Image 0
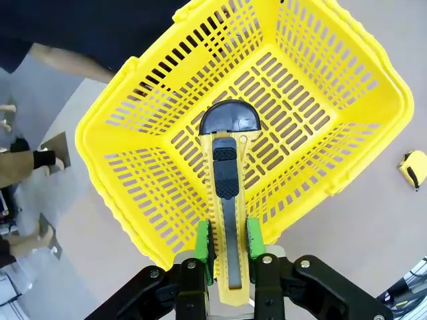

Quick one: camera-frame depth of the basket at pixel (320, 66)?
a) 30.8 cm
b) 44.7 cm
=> a) 30.8 cm
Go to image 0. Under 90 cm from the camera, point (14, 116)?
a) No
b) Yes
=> a) No
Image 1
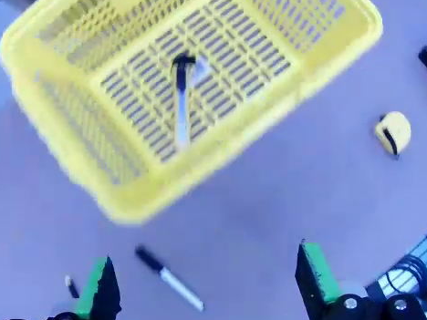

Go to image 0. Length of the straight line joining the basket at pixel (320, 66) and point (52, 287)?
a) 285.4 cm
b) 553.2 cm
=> a) 285.4 cm
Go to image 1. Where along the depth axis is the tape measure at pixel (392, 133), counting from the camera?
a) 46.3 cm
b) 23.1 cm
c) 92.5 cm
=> a) 46.3 cm
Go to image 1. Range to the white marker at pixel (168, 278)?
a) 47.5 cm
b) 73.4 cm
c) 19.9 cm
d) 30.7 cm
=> a) 47.5 cm
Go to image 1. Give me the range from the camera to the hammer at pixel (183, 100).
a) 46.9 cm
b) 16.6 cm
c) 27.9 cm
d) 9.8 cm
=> a) 46.9 cm
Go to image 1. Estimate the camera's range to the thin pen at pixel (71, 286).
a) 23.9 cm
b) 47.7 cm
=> b) 47.7 cm
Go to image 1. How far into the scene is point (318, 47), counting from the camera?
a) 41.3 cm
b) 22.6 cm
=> a) 41.3 cm
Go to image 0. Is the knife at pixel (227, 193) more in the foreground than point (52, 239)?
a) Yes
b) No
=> a) Yes
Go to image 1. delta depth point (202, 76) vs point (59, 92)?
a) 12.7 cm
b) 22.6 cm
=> a) 12.7 cm
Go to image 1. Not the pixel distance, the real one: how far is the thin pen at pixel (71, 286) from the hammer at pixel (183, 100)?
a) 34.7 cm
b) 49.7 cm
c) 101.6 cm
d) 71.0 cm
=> a) 34.7 cm
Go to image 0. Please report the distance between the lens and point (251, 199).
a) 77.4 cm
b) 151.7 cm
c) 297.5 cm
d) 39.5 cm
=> d) 39.5 cm
